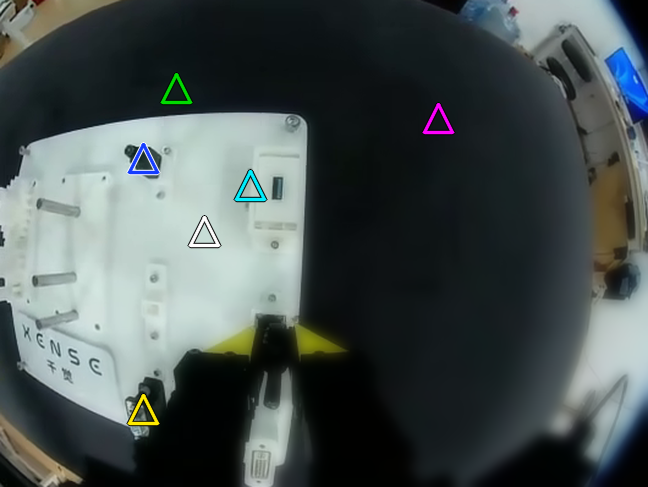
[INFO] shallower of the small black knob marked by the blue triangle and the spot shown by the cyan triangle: the small black knob marked by the blue triangle
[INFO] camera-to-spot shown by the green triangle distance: 149 millimeters
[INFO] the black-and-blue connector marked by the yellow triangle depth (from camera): 99 millimeters
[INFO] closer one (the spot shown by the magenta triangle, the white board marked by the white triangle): the white board marked by the white triangle
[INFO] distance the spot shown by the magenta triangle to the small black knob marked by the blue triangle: 213 millimeters
